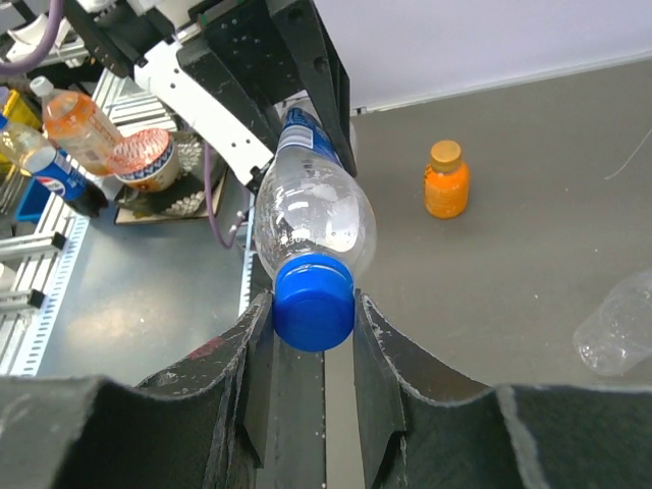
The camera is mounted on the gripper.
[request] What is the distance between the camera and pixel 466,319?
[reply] roughly 0.524 m
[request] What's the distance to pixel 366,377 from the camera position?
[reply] roughly 0.076 m
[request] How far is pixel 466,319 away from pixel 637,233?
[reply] roughly 0.259 m
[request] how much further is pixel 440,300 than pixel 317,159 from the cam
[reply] roughly 0.348 m
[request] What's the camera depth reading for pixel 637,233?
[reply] roughly 0.529 m
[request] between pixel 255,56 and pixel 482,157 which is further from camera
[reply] pixel 482,157
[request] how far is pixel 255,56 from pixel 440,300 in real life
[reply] roughly 0.411 m
